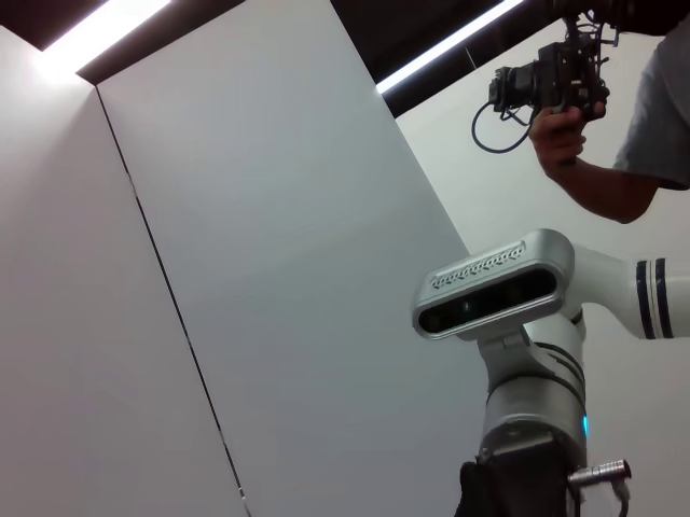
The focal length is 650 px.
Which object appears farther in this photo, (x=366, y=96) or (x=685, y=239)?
(x=685, y=239)

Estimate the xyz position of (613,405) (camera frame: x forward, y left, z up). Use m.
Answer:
(1.679, -0.699, -0.366)

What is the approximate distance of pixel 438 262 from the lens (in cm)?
91.8

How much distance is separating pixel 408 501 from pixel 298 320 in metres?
0.297

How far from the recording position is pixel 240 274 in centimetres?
103.7

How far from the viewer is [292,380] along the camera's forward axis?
961mm

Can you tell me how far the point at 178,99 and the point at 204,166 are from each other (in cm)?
14.4

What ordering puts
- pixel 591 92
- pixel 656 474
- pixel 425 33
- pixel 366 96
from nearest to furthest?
pixel 591 92, pixel 366 96, pixel 656 474, pixel 425 33

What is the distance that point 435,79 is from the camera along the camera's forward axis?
3.734 meters

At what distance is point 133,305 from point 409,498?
0.481m

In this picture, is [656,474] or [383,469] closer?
[383,469]

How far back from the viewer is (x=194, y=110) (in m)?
1.140

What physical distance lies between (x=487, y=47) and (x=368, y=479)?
338.8 cm

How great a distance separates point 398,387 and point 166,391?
1.086ft

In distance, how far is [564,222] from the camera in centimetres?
186.4

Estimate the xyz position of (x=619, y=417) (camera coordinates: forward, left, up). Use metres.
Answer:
(1.666, -0.706, -0.393)

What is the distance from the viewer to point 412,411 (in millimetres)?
883

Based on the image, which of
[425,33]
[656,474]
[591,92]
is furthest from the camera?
[425,33]

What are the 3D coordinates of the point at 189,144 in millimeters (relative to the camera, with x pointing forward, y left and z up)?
(1128, 255, 200)

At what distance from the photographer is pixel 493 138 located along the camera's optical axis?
2029 millimetres

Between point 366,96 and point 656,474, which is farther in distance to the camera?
point 656,474

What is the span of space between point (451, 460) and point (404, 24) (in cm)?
317.1

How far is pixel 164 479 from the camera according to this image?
84.9cm
